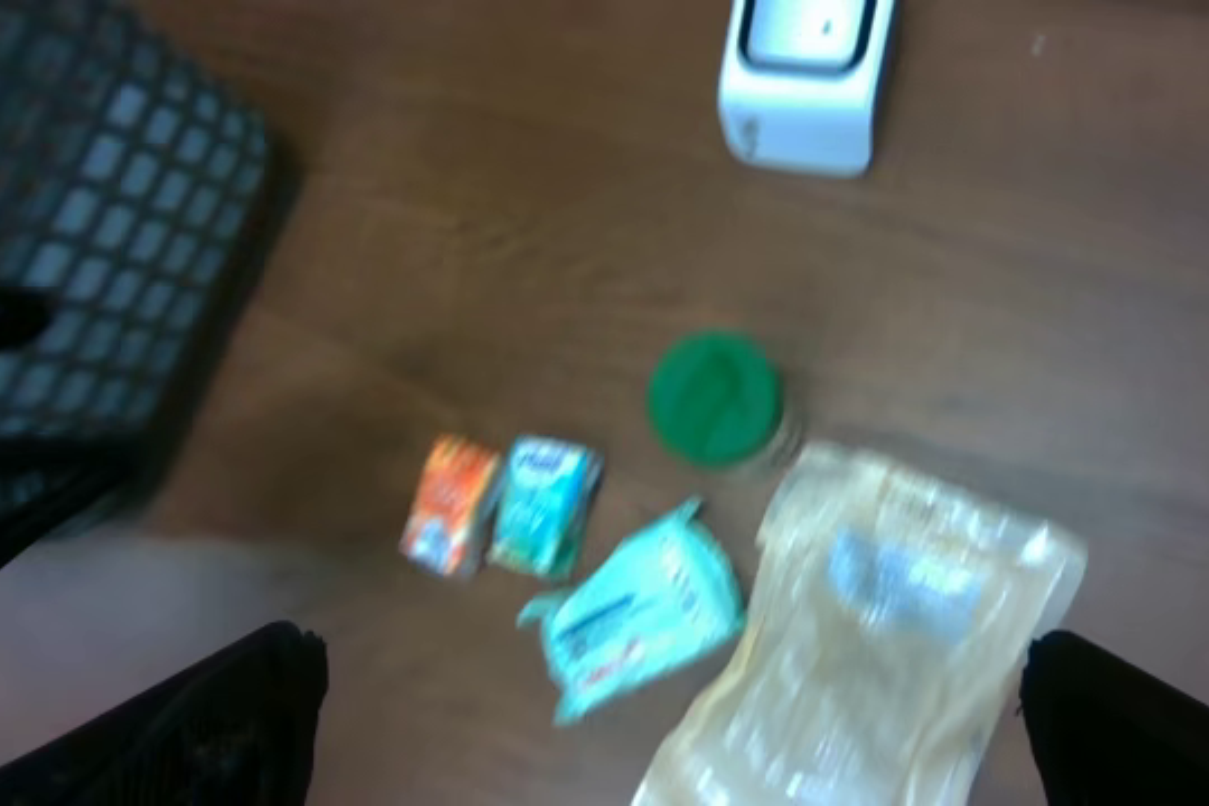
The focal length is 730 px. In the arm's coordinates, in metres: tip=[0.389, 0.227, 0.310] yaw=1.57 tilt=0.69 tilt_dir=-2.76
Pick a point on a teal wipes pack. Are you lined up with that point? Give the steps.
Teal wipes pack: pixel (652, 612)
Spot straight below the gripper: (855, 582)
Offset right in the picture ≈ -0.111 m
Offset up in the picture ≈ -0.019 m
Picture right, in the arm's axes = (cos(yaw), sin(yaw)) = (cos(1.57), sin(1.57)) = (0.001, 1.000)
Picture up, in the arm's axes = (-sin(yaw), cos(yaw)) = (-1.000, 0.001)
Move = offset right · picture right + offset up · picture up = -0.111 · (0.001, 1.000) + (-0.019) · (-1.000, 0.001) = (0.019, -0.111) m
Goal = tip + move = (0.389, 0.227) + (0.019, -0.111) = (0.408, 0.116) m
Length of the move = √(0.019² + (-0.111)²) = 0.113 m
Lined up (within 0.02 m)? 0.113 ≥ 0.02, so no
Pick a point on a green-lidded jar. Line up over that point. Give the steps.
Green-lidded jar: pixel (722, 422)
Spot straight below the gripper: (855, 582)
Offset right in the picture ≈ -0.056 m
Offset up in the picture ≈ 0.075 m
Picture right, in the arm's axes = (cos(yaw), sin(yaw)) = (cos(1.57), sin(1.57)) = (0.001, 1.000)
Picture up, in the arm's axes = (-sin(yaw), cos(yaw)) = (-1.000, 0.001)
Move = offset right · picture right + offset up · picture up = -0.056 · (0.001, 1.000) + 0.075 · (-1.000, 0.001) = (-0.075, -0.056) m
Goal = tip + move = (0.389, 0.227) + (-0.075, -0.056) = (0.314, 0.171) m
Length of the move = √((-0.075)² + (-0.056)²) = 0.094 m
Lined up before the move (within 0.02 m)? 0.094 ≥ 0.02, so no
